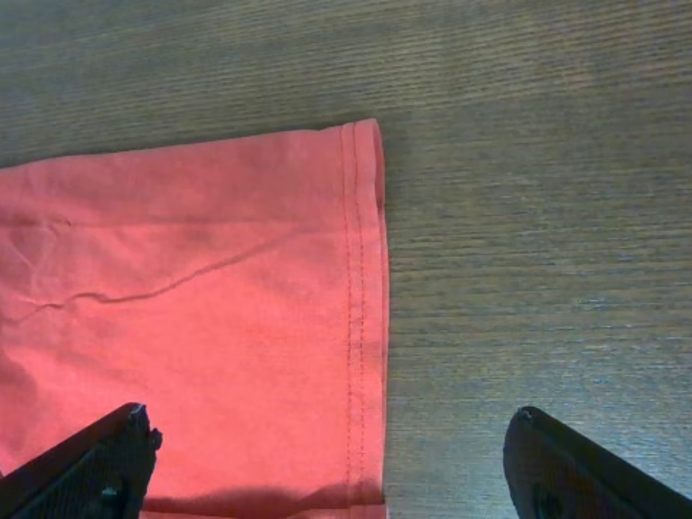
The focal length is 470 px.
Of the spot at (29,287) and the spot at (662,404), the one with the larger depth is the spot at (29,287).
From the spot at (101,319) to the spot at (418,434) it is 155mm.
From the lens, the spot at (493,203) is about 199mm away.
